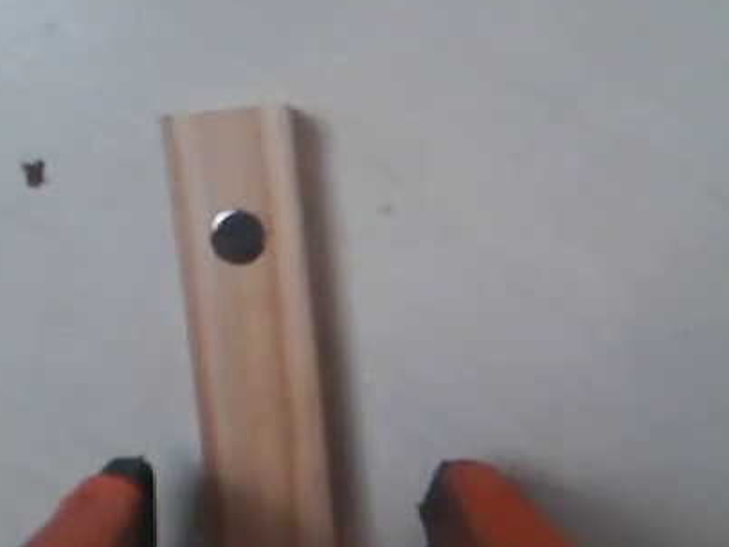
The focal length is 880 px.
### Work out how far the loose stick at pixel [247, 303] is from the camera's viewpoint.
115 millimetres

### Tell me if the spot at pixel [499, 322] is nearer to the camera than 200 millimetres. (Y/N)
Y

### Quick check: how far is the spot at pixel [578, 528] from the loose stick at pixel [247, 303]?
54 millimetres

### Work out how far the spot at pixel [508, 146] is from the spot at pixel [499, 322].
23 millimetres

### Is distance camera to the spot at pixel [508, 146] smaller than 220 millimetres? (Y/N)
Y

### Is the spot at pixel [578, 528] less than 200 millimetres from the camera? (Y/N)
Y

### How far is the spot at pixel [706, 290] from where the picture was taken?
121 millimetres

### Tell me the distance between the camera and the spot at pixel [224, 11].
118 millimetres

